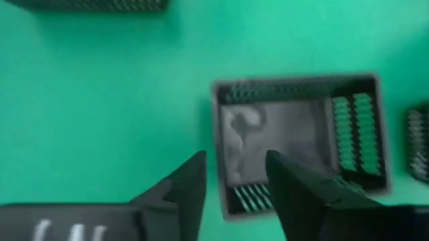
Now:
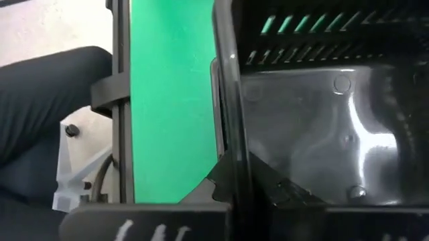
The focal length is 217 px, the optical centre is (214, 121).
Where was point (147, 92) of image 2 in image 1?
out of view
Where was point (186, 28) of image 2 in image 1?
out of view
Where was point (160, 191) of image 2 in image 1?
out of view
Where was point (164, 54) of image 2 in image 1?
out of view
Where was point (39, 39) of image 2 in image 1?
out of view
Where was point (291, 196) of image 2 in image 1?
on the gripper
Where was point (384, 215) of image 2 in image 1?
on the gripper
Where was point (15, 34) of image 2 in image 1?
out of view
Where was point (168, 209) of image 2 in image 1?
on the gripper
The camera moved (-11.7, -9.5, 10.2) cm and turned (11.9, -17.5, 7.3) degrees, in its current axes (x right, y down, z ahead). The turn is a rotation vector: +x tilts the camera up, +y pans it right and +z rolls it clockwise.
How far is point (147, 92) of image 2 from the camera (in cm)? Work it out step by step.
Same point in image 1: out of view, so can't triangulate
Depth by eye ≈ 20.5 cm
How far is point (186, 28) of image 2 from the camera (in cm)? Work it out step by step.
Same point in image 1: out of view, so can't triangulate
Depth by eye ≈ 21.4 cm
